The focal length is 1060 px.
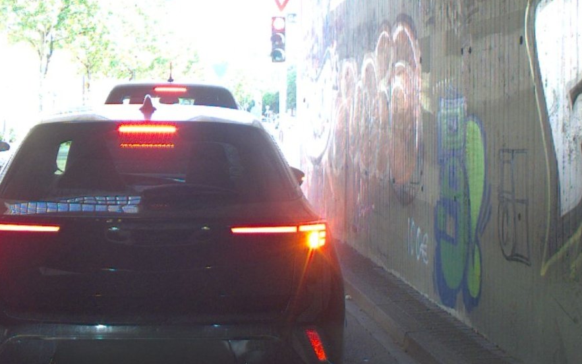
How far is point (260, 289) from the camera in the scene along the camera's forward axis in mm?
4315

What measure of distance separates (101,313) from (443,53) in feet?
15.3

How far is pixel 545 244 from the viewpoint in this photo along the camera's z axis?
6.20 meters

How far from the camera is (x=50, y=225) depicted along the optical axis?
426 cm

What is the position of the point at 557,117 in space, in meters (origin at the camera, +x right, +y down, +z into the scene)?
(1.46, -0.34, 6.00)

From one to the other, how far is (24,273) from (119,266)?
402 millimetres

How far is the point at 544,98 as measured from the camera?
6218 millimetres

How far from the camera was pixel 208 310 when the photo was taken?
433 cm

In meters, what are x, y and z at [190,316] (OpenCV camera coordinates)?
(-0.41, 0.52, 4.37)

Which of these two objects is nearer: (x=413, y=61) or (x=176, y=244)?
(x=176, y=244)

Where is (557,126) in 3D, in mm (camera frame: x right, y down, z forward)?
(1455, -296, 5980)

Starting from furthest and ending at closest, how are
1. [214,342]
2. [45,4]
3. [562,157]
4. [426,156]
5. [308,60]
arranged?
[45,4], [308,60], [426,156], [562,157], [214,342]

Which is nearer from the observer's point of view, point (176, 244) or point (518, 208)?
point (176, 244)

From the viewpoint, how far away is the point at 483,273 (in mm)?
7288

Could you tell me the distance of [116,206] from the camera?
14.2ft

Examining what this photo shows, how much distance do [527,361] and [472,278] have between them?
3.99 ft

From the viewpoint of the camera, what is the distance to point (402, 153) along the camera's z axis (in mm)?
9616

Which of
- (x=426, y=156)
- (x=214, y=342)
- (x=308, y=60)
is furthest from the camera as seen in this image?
(x=308, y=60)

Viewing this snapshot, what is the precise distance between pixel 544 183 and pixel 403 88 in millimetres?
3432

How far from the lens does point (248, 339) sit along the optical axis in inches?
167

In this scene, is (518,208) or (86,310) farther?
(518,208)

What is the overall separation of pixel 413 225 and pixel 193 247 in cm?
513

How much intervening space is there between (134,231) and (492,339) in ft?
11.2
